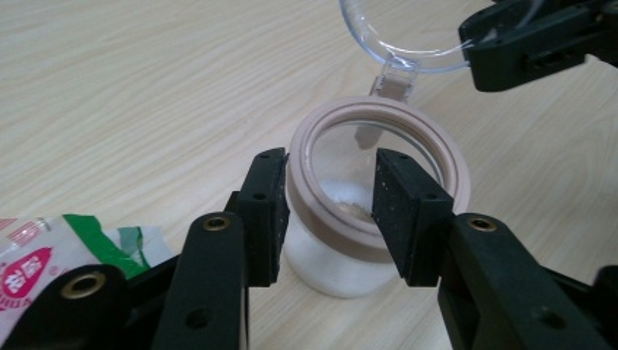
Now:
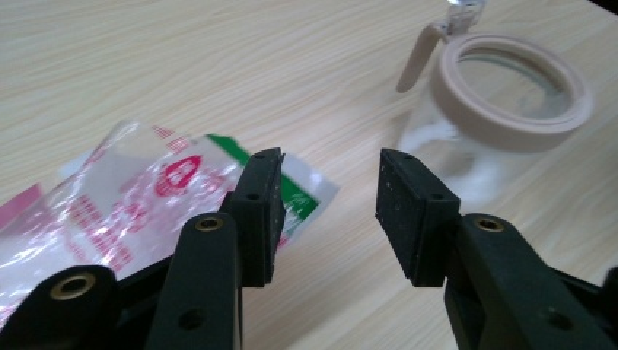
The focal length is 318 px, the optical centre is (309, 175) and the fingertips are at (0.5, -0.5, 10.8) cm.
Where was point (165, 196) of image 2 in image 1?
[2, 309]
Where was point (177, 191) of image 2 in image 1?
[16, 302]
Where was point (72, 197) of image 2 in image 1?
out of view
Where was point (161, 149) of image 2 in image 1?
[1, 243]
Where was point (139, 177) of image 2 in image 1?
out of view
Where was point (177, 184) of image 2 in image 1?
[16, 292]
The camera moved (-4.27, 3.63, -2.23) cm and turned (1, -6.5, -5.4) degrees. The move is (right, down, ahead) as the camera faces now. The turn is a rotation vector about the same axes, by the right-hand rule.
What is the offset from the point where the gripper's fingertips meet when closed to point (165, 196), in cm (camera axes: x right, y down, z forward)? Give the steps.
Match in image 1: (2, 309)
Lens distortion: small
Corrected for the turn = (2, 309) rotated by (-1, 6.5, 5.4) degrees = (53, 277)
Shift in x = 53 − 165 = -112 px
Pixels from centre = 53 − 309 = -256 px
Depth = (focal length × move right − pixels from centre × move ahead) / shift = (318 × (-4.27) − (-256) × (-2.23)) / (-112) = (-1357.86 − 570.88) / (-112) = -1928.74 / (-112) = 17.2 cm
Right of the camera = (x − centre x) × depth / focal length = (165 − 309) × 17.2 / 318 = -7.8 cm
Down from the camera = (y − centre y) × depth / focal length = (196 − 175) × 17.2 / 318 = 1.1 cm
Offset = (right, down, depth) − fingertips = (-7.8, 1.1, 17.2) − (0.5, -0.5, 10.8) = (-8.3, 1.6, 6.4) cm
Would closing now pinch that exact spot? no
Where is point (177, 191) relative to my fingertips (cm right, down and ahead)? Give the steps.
Match in image 1: (16, 302)
Lens distortion: small
Corrected for the turn = (16, 302) rotated by (-1, 6.5, 5.4) degrees = (66, 272)
Shift in x = 66 − 177 = -111 px
Pixels from centre = 66 − 309 = -243 px
Depth = (focal length × move right − pixels from centre × move ahead) / shift = (318 × (-4.27) − (-243) × (-2.23)) / (-111) = (-1357.86 − 541.89) / (-111) = -1899.75 / (-111) = 17.1 cm
Right of the camera = (x − centre x) × depth / focal length = (177 − 309) × 17.1 / 318 = -7.1 cm
Down from the camera = (y − centre y) × depth / focal length = (191 − 175) × 17.1 / 318 = 0.9 cm
Offset = (right, down, depth) − fingertips = (-7.1, 0.9, 17.1) − (0.5, -0.5, 10.8) = (-7.6, 1.4, 6.3) cm
Would closing now pinch that exact spot? no
